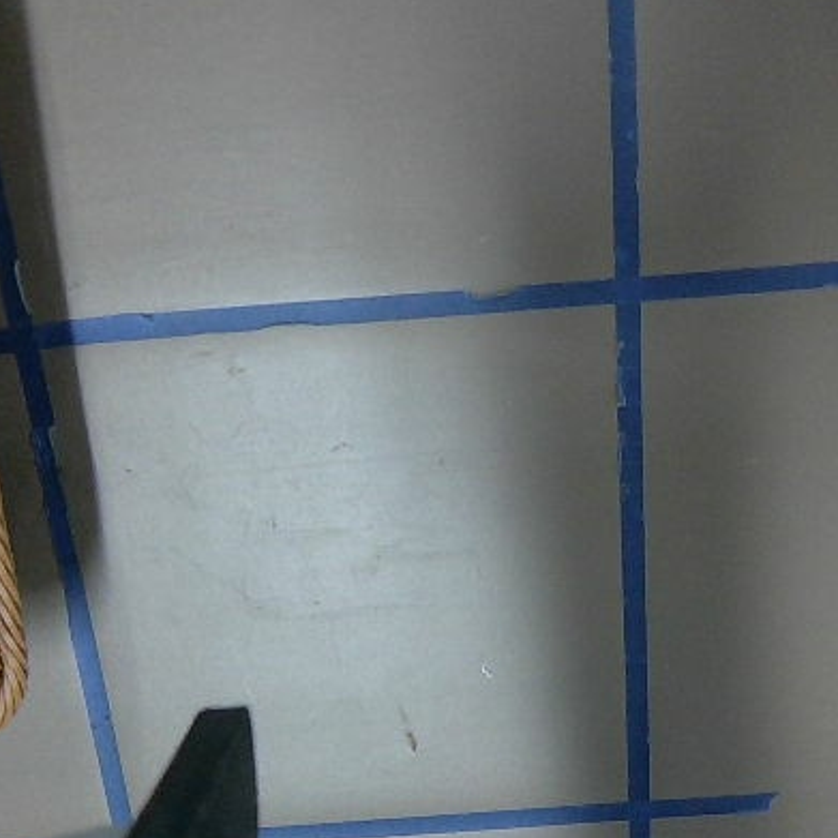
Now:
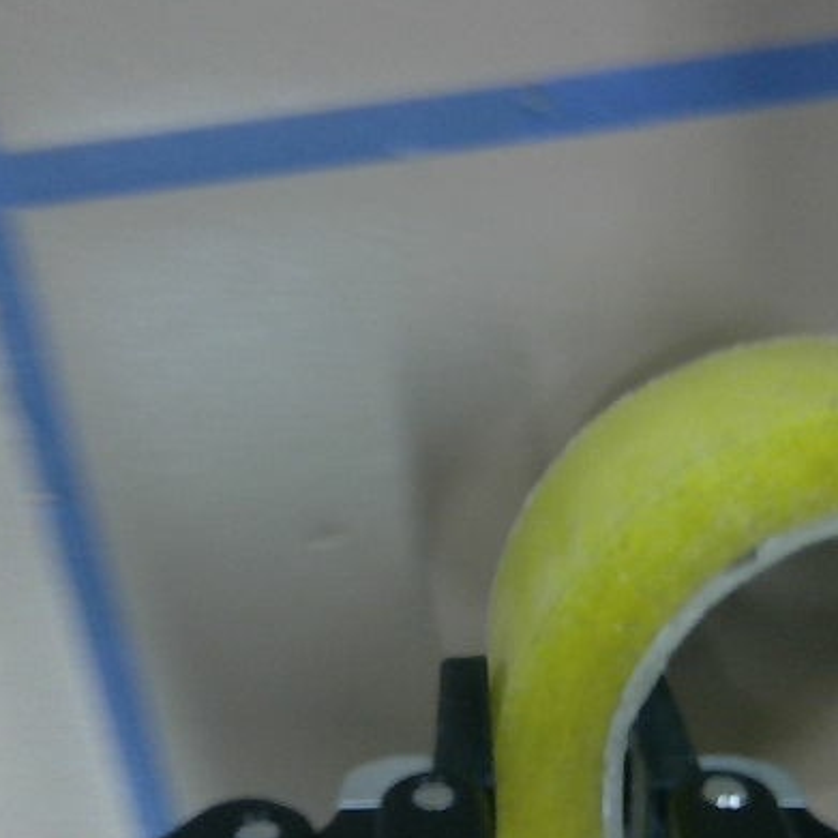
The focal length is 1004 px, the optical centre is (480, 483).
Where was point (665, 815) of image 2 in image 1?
on the gripper
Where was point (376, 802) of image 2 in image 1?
on the gripper
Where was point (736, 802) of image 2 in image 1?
on the gripper
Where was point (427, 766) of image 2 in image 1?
on the gripper
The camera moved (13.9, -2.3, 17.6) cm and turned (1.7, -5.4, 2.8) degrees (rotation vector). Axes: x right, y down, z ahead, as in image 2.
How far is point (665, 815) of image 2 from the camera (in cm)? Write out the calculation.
Match in image 1: it moves with the camera, so can't triangulate
Estimated depth ≈ 12.1 cm
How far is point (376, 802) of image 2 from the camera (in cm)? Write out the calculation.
Match in image 1: it moves with the camera, so can't triangulate
Estimated depth ≈ 11.4 cm
